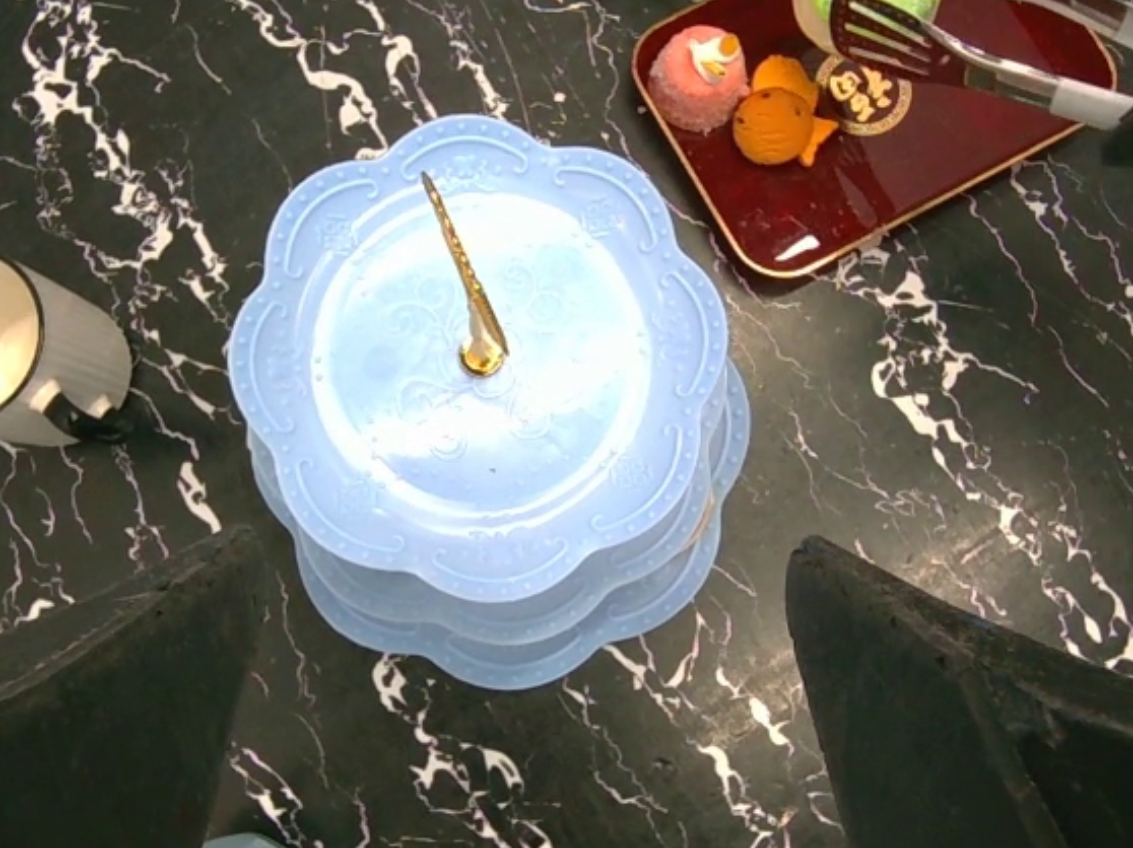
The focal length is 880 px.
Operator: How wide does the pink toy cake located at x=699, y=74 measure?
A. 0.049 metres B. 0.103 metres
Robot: A. 0.049 metres
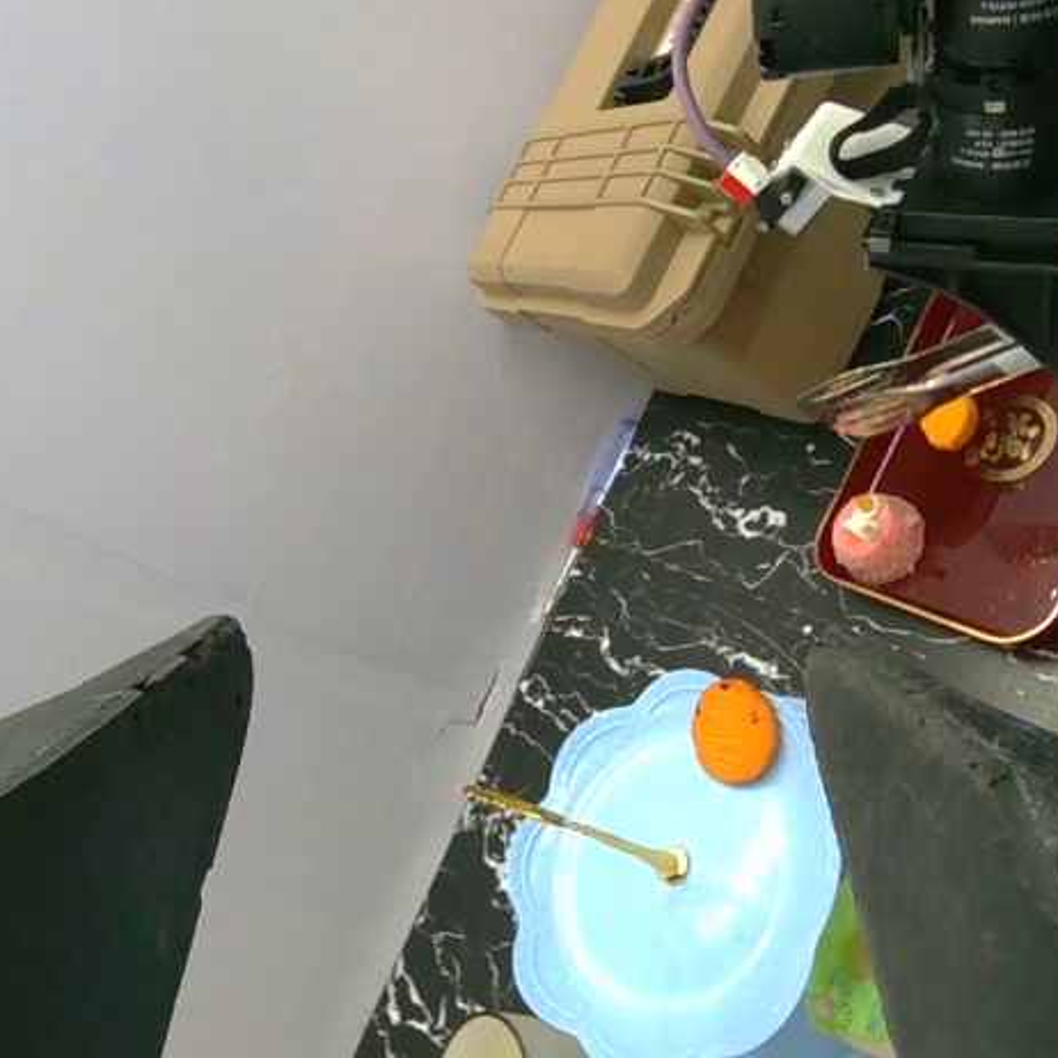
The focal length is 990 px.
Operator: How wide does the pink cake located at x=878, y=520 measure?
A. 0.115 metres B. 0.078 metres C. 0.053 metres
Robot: C. 0.053 metres
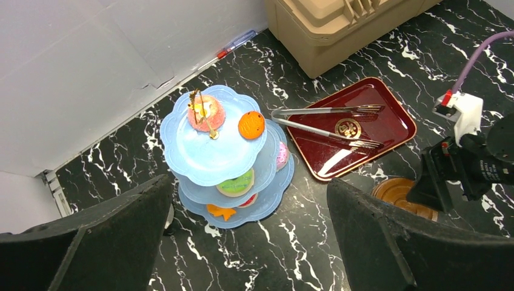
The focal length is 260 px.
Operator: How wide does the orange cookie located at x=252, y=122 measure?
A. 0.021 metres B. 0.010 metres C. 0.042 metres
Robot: C. 0.042 metres
